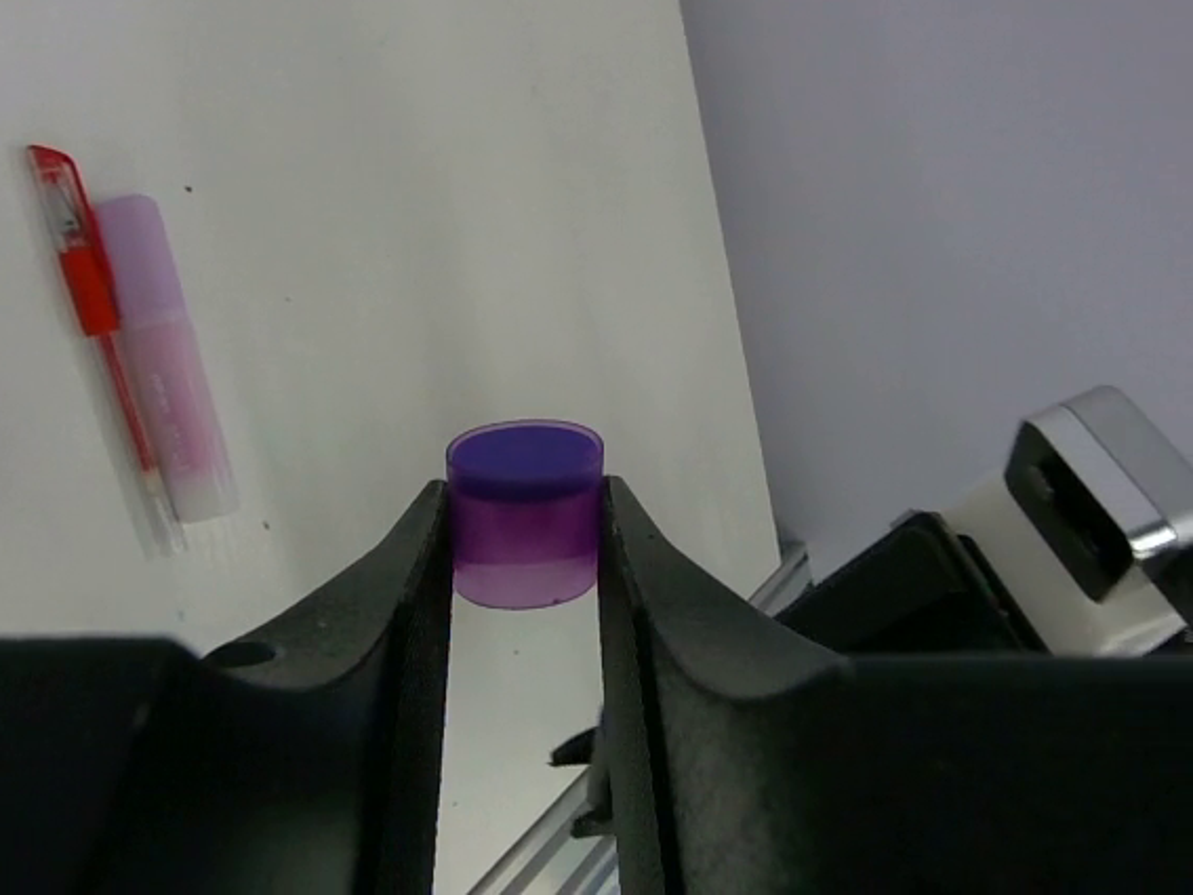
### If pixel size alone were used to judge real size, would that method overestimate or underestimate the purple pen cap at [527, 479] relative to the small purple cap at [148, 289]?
overestimate

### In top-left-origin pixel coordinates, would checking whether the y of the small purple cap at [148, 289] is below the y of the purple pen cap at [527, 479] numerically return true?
yes

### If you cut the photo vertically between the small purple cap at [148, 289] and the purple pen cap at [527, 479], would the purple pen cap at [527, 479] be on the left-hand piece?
no

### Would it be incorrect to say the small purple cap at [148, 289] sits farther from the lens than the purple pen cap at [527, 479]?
no

